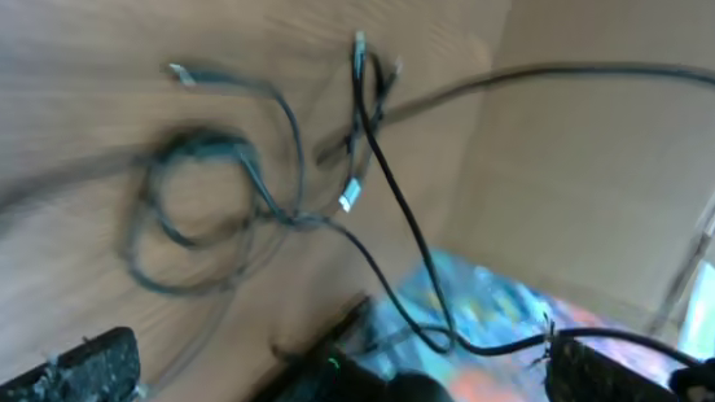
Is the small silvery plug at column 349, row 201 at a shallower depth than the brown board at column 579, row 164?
yep
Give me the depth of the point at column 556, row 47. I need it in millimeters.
~779 mm
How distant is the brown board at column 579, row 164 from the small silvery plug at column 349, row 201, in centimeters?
~57.1 cm
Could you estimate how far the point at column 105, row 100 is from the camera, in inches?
~6.8 in
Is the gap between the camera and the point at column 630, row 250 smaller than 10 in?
nope
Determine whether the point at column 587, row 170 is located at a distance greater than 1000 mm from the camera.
nope
